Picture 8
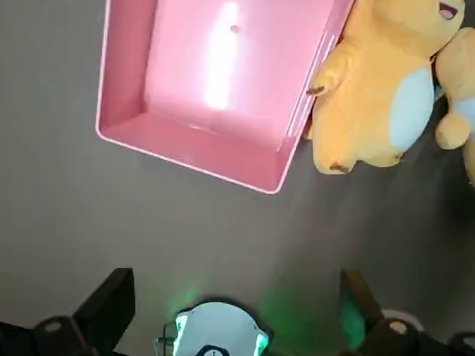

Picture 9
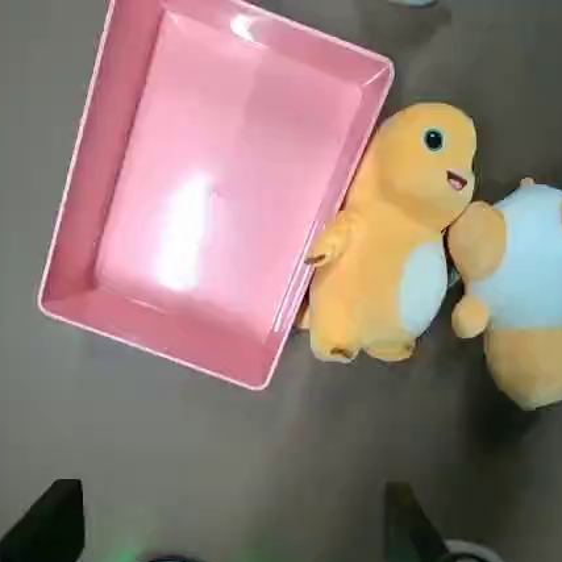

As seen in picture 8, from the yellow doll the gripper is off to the left.
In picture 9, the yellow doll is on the right.
